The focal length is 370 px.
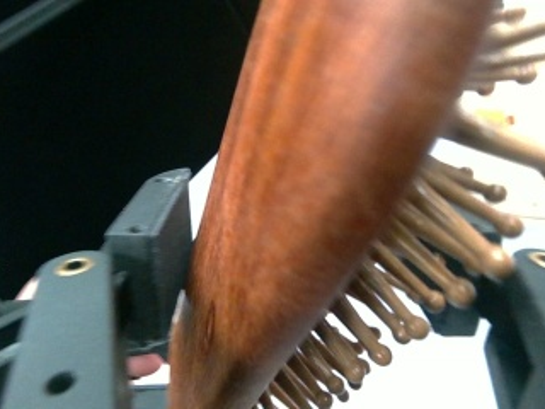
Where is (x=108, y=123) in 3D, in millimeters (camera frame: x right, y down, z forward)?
(-490, -242, 1086)

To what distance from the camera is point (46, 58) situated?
0.958 m

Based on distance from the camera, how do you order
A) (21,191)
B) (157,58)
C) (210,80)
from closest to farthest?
(21,191) < (157,58) < (210,80)

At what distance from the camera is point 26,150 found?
3.230 ft

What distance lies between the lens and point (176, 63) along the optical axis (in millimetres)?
1170

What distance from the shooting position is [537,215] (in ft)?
0.748

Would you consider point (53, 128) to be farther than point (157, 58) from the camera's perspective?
No

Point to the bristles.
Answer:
(430, 273)

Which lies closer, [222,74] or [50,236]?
[50,236]

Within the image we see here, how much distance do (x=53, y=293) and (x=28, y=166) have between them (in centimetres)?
113.4

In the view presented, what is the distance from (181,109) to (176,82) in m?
0.086

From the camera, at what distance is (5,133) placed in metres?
0.947

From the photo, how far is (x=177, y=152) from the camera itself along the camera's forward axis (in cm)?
122.8

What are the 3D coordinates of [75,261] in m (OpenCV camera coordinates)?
(-0.040, 0.012, 0.074)

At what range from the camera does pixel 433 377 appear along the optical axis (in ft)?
0.662

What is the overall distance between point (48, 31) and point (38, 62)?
0.084m

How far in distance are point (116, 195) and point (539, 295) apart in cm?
120.8

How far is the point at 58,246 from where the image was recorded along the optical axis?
3.589 feet
